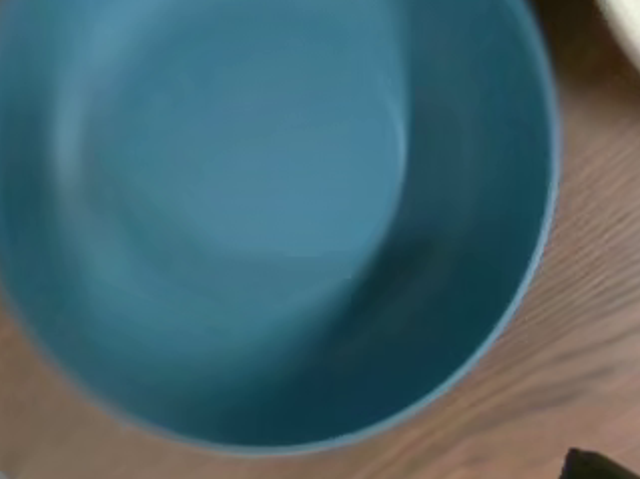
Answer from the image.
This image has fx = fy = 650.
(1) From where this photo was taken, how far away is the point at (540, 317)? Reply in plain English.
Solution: From the look of it, the point at (540, 317) is 0.26 m from the camera.
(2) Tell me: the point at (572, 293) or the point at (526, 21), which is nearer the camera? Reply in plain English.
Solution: Of the two, the point at (572, 293) and the point at (526, 21), the one nearest the camera is the point at (526, 21).
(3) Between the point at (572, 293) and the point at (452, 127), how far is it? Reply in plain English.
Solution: The point at (452, 127) and the point at (572, 293) are 0.08 m apart.
